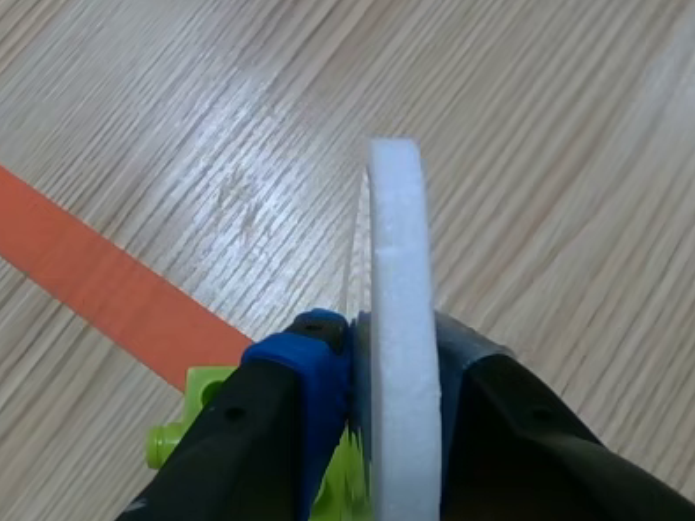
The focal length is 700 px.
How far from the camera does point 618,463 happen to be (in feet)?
0.32

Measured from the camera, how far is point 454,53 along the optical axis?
0.19m

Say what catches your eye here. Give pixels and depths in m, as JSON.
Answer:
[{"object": "white foam disc", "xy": [398, 231], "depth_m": 0.110}]

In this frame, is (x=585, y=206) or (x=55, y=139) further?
(x=55, y=139)

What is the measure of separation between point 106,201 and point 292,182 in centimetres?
5.1

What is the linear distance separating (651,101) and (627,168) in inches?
0.80

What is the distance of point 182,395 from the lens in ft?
0.54

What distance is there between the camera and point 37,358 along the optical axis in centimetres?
17.1

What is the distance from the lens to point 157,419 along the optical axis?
0.532 ft

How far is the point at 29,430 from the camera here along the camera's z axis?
6.46 inches

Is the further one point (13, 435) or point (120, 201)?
point (120, 201)

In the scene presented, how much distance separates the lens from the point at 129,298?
0.17m

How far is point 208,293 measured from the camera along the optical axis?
0.568 feet

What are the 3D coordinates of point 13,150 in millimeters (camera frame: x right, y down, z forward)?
(-95, -31, 195)

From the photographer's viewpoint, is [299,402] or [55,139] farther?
[55,139]

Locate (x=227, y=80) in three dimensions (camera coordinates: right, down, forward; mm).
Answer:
(-34, -50, 196)

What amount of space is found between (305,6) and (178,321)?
0.10 m

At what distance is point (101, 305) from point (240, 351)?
3.9 centimetres
